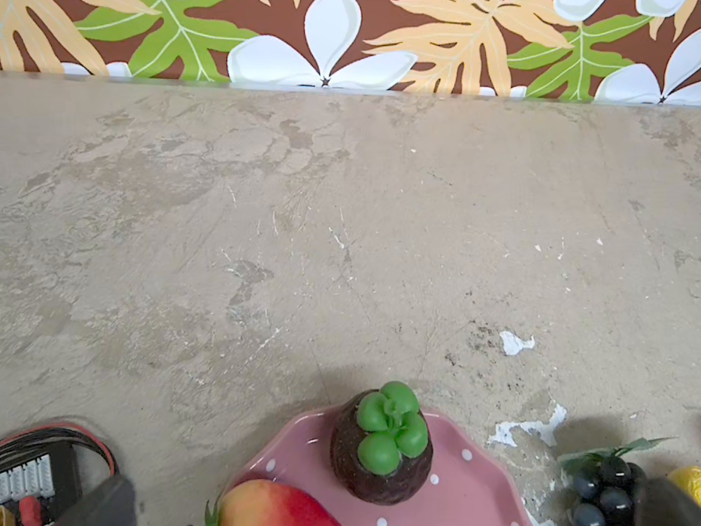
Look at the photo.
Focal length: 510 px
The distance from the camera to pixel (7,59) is 56 centimeters.
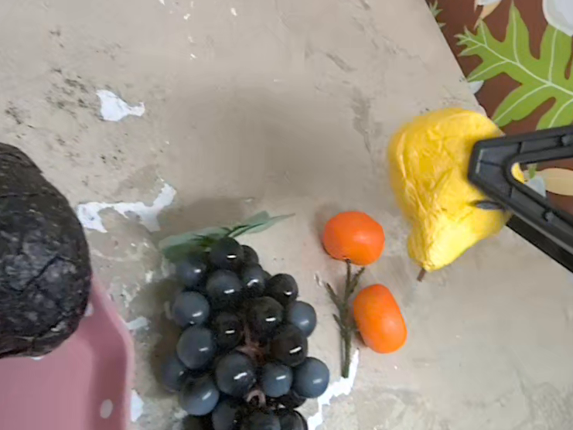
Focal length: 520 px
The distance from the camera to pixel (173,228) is 31 centimeters.
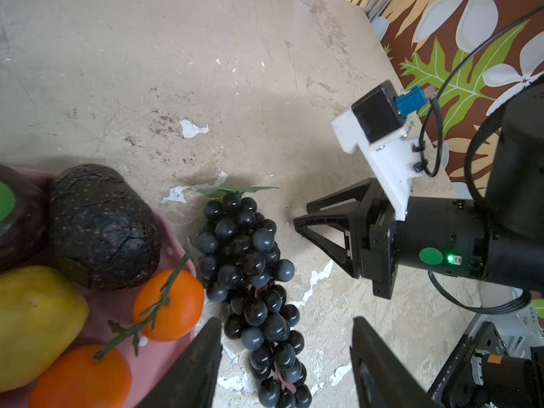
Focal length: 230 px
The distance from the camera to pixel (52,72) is 21 centimeters.
